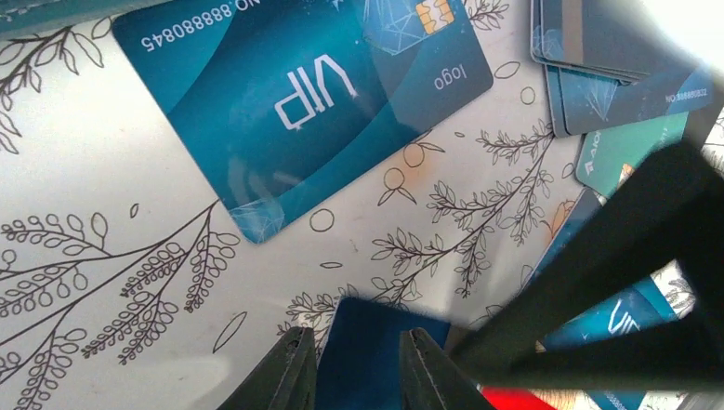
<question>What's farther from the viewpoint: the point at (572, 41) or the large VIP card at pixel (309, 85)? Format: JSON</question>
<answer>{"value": "point at (572, 41)"}</answer>
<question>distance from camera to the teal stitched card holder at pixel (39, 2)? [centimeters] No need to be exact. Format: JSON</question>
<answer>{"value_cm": 7}</answer>
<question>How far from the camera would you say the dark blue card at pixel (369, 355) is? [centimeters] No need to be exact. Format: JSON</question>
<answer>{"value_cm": 11}</answer>
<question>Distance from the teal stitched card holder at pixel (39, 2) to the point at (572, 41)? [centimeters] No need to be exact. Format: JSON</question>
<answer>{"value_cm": 14}</answer>
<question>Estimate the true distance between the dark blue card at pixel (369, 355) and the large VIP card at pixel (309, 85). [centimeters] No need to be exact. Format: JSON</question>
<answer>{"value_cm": 7}</answer>
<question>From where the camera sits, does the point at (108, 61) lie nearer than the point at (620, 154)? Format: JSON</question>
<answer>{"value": true}</answer>
